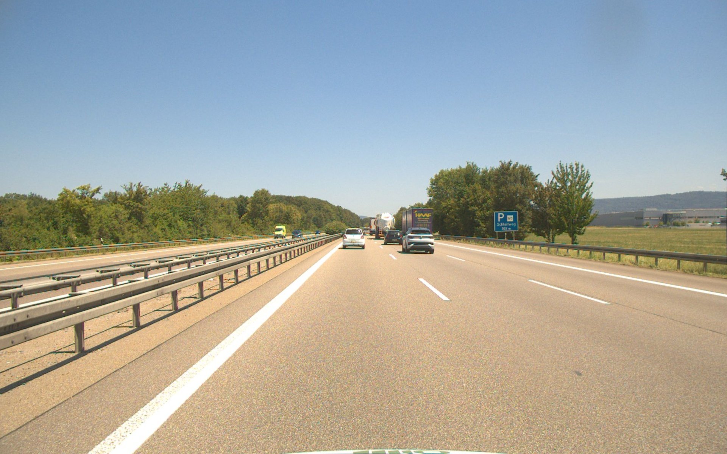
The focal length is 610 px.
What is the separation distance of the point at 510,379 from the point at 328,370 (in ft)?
6.36

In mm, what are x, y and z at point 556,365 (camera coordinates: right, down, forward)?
(2140, 1549, 6983)

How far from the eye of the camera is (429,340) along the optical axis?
836cm

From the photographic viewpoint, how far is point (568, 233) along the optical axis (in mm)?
55324

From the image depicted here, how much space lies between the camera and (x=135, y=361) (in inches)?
275

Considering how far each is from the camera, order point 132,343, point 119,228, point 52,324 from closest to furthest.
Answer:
1. point 52,324
2. point 132,343
3. point 119,228

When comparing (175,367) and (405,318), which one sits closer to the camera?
(175,367)

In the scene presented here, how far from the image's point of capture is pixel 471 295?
14.5 meters

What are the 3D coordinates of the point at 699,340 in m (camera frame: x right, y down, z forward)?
(4.77, 1.61, 8.82)

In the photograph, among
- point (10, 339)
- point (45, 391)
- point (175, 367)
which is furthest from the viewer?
point (175, 367)

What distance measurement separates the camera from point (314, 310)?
38.0ft

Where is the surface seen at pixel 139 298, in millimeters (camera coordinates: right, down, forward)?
(-3235, 1006, 8590)

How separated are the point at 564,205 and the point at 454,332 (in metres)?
48.5

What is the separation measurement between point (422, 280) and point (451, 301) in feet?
17.1

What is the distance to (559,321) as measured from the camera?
10.5 metres

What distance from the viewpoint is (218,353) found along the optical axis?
7.53 metres

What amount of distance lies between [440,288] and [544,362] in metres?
8.92

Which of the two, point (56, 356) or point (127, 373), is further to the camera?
point (56, 356)

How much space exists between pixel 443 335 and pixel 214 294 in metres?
7.24

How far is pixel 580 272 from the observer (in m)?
22.9

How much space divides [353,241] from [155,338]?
3598cm

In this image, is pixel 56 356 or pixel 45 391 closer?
pixel 45 391

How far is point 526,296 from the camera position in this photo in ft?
47.1
